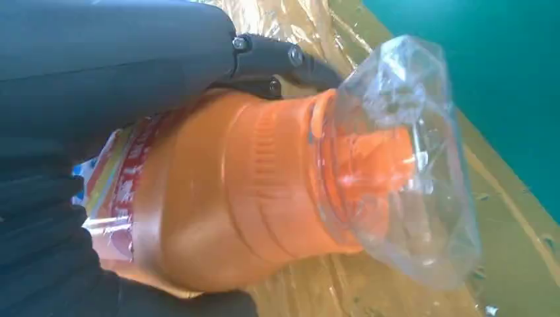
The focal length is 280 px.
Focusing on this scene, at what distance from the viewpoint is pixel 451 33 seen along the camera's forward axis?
0.141 m

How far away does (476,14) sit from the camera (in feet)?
0.451

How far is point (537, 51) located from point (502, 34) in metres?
0.018

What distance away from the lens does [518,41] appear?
0.121 m

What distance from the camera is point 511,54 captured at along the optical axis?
120mm

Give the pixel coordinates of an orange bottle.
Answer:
[238,191]

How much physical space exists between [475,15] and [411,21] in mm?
31

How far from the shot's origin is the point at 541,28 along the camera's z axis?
0.387 feet

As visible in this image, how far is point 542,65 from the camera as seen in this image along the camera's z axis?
11.1cm

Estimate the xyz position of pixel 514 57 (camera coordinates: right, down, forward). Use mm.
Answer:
(98, -44, 119)

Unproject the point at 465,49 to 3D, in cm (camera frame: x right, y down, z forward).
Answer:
(8.6, -5.2, 13.3)

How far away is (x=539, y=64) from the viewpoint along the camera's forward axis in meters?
0.112

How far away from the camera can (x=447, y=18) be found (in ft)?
0.478
